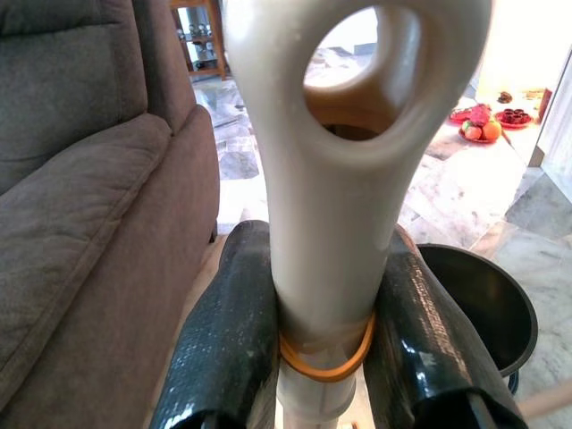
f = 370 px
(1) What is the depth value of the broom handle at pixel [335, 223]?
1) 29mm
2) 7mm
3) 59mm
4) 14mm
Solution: 3
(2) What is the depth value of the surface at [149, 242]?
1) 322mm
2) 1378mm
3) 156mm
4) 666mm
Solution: 4
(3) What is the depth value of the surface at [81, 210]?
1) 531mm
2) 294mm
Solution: 1
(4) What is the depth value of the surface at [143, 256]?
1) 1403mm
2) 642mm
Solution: 2
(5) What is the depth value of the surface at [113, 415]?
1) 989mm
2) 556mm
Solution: 2
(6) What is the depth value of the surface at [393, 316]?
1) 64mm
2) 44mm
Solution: 1
